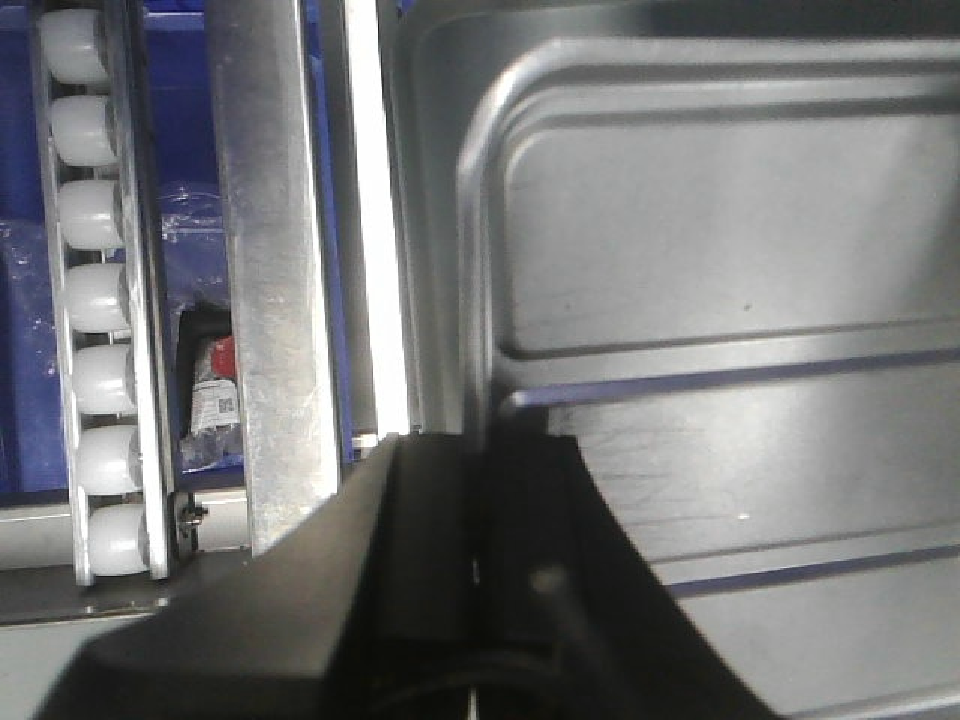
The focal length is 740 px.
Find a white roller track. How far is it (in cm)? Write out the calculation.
Position in the image: (90, 300)
Endpoints: (93, 265), (99, 332)
Size in the image = √((99 - 93)² + (332 - 265)²) = 67 px
True size ≈ 3.0 cm
Distance = focal length · true size / size in the image = 740 · 3.0 / 67 = 33.1 cm
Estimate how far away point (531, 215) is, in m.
0.117
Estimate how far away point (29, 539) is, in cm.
34.1
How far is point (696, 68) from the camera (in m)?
0.112
